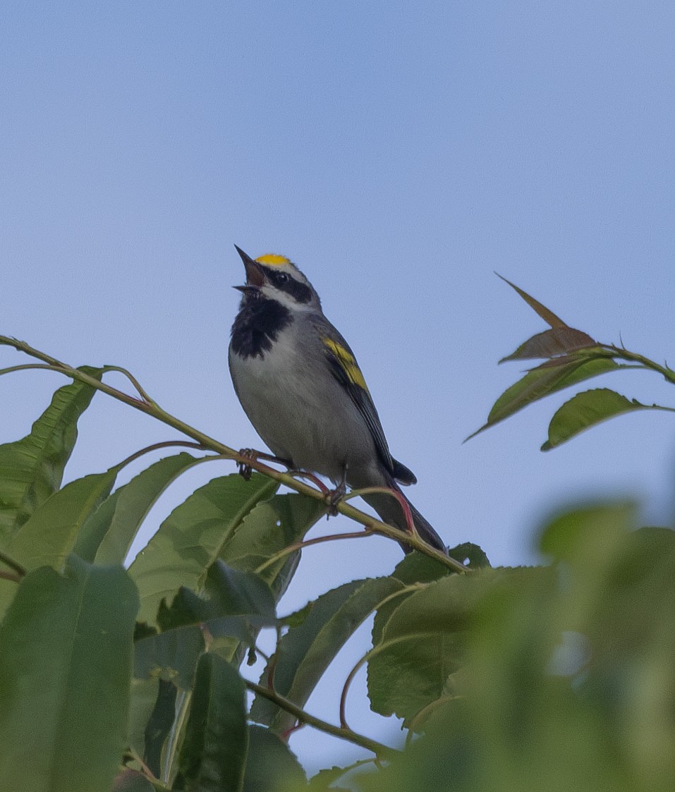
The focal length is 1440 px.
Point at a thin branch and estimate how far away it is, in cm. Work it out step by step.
Pixel: (321, 723)
Edge pixels: (244, 681), (394, 755)
Size in pixels = sqrt((394 - 244)^2 + (755 - 681)^2) = 167 px
Actual size: about 5.3 cm
Distance = focal length * actual size / size in pixels = 1440 * 5.3 / 167 = 45.7 cm
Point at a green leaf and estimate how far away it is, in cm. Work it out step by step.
Pixel: (317, 644)
Edge pixels: (256, 720), (378, 577)
Size in pixels = sqrt((378 - 256)^2 + (720 - 577)^2) = 188 px
Actual size: about 6.7 cm
Distance = focal length * actual size / size in pixels = 1440 * 6.7 / 188 = 51.3 cm
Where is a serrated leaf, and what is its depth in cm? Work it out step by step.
Pixel: (194, 539)
Edge pixels: (139, 619), (254, 474)
Size in pixels = sqrt((254 - 139)^2 + (619 - 474)^2) = 185 px
Actual size: about 6.9 cm
Distance = focal length * actual size / size in pixels = 1440 * 6.9 / 185 = 53.7 cm
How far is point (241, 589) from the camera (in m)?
0.455
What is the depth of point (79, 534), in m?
0.513
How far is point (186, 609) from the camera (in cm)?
44.9
